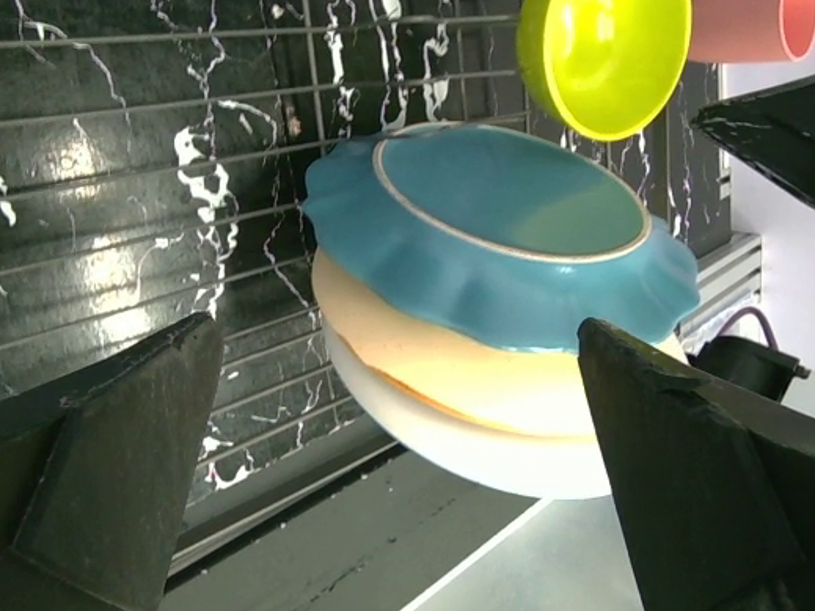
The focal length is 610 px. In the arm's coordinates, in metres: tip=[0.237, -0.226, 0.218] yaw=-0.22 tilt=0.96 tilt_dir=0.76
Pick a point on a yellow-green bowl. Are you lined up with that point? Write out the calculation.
Yellow-green bowl: pixel (605, 14)
Where the gripper would land if it went straight down: (149, 244)
Error right in the image ≈ 0.233 m
Error up in the image ≈ 0.132 m
Image right, in the arm's axes = (cos(yaw), sin(yaw)) = (cos(-0.22), sin(-0.22)) = (0.976, -0.218)
Image up, in the arm's axes = (-sin(yaw), cos(yaw)) = (0.218, 0.976)
Move = error right · image right + error up · image up = 0.233 · (0.976, -0.218) + 0.132 · (0.218, 0.976) = (0.256, 0.078) m
New position = tip + move = (0.237, -0.226) + (0.256, 0.078) = (0.493, -0.148) m
Distance to move = √(0.256² + 0.078²) = 0.268 m
Lined up (within 0.02 m)? 0.268 ≥ 0.02, so no
